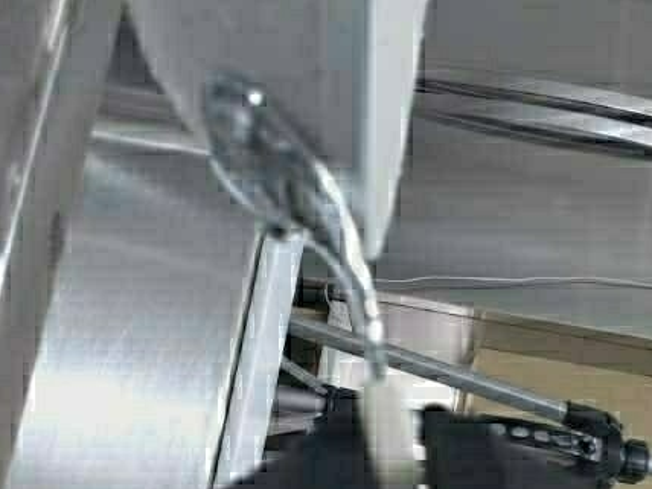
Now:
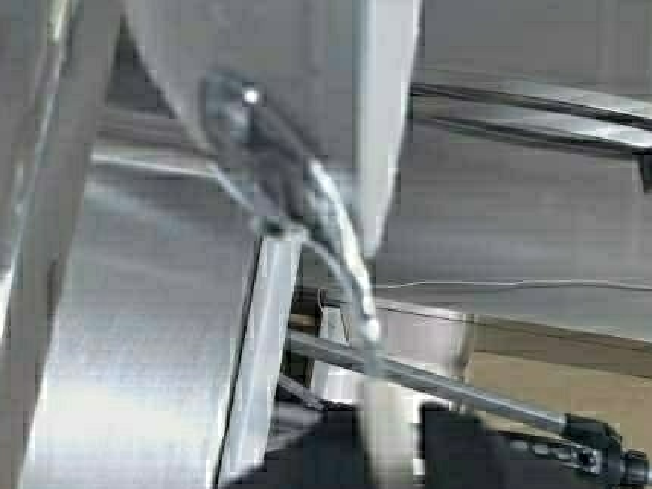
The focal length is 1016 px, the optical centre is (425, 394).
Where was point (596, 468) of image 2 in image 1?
[596, 456]
